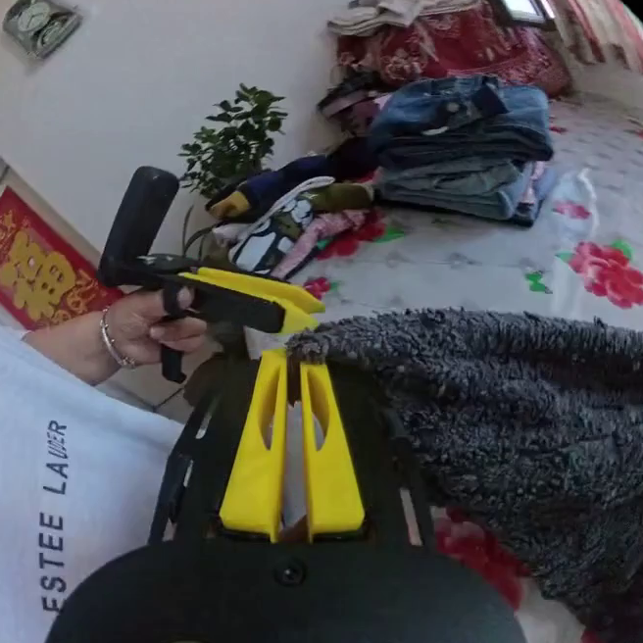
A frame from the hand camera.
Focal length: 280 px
the point at (350, 192) camera depth: 63.4 cm
the point at (77, 306) z-depth: 122.0 cm
dist the point at (85, 213) to the point at (438, 148): 143.3 cm
more distant: the point at (85, 213) or the point at (439, 278): The point at (85, 213)
closer to viewer the point at (317, 574) vs the point at (438, 148): The point at (317, 574)
the point at (342, 268) depth estimate: 59.0 cm
